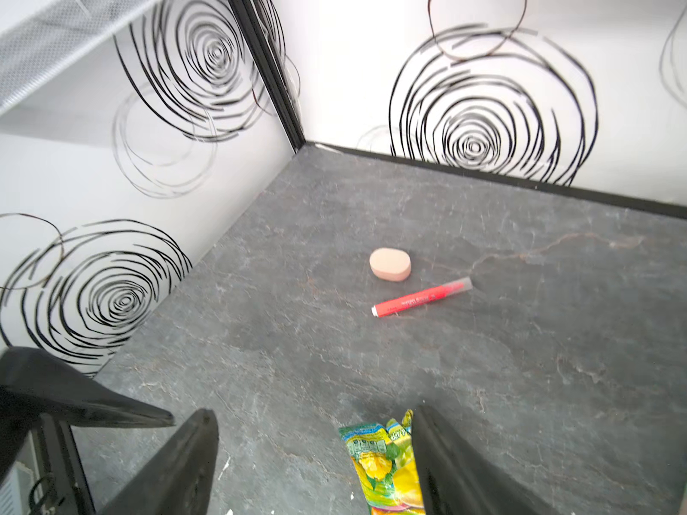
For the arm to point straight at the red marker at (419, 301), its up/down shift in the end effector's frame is 136 mm down.
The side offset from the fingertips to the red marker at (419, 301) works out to 140 mm to the right.
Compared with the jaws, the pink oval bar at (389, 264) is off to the right.
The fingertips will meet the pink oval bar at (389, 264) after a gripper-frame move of 107 mm to the right, 109 mm down and 310 mm forward.
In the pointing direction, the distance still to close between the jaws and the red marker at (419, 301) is 262 mm.
